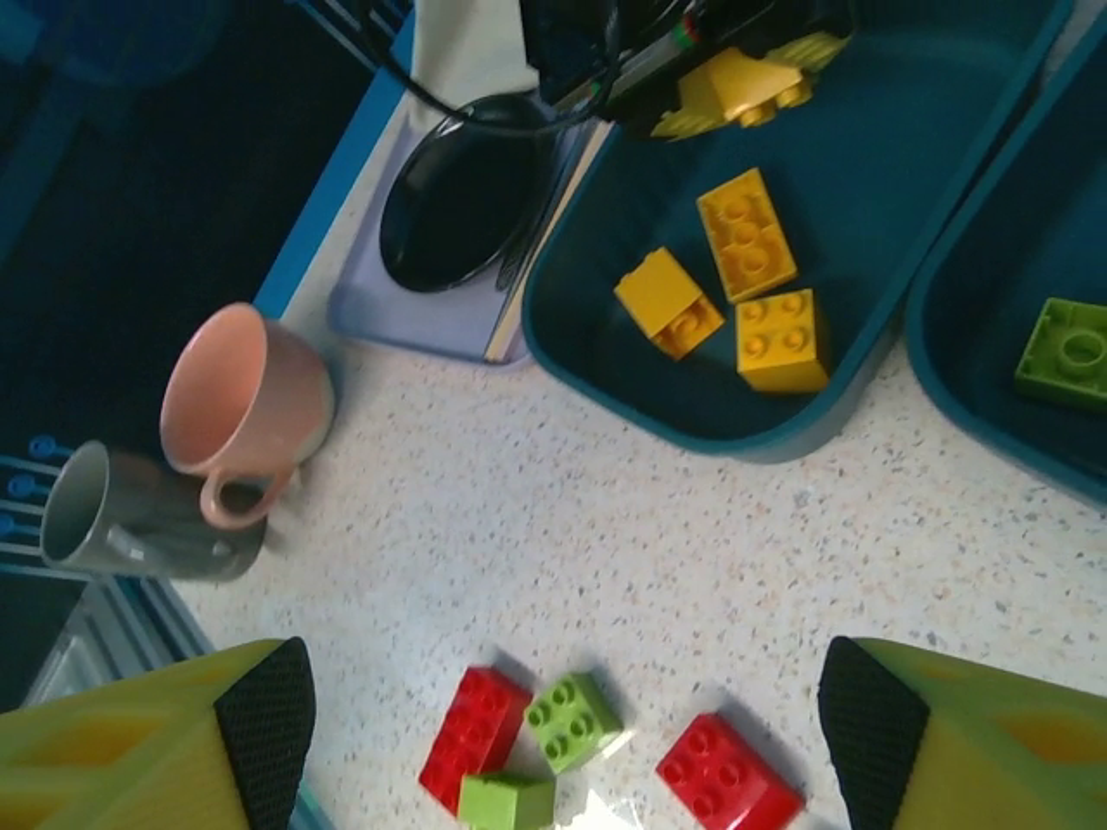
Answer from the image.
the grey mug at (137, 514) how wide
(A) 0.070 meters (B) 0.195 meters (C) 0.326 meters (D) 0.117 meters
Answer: (A)
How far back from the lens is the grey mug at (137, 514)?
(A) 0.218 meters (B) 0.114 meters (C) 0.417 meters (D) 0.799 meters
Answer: (C)
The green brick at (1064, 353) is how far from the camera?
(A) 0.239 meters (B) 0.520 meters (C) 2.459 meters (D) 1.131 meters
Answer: (A)
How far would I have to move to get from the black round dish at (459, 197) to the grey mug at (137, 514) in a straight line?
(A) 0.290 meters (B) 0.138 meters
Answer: (A)
